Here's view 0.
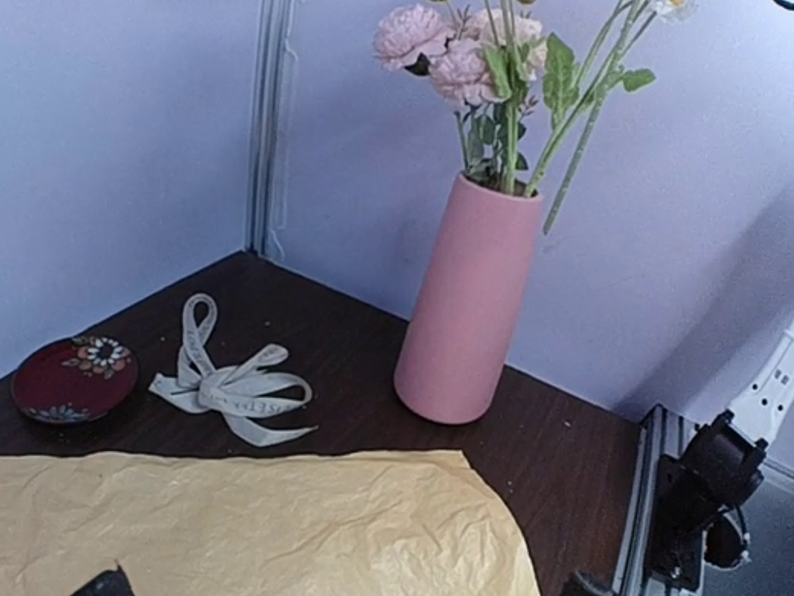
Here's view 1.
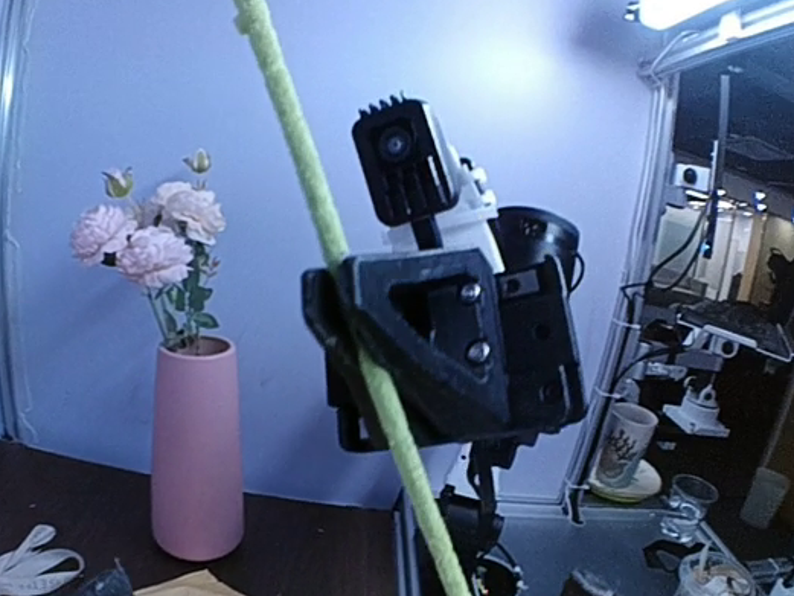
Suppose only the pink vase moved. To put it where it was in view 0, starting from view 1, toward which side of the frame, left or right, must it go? right
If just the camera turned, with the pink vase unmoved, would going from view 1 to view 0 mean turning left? yes
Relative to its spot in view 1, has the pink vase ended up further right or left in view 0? right
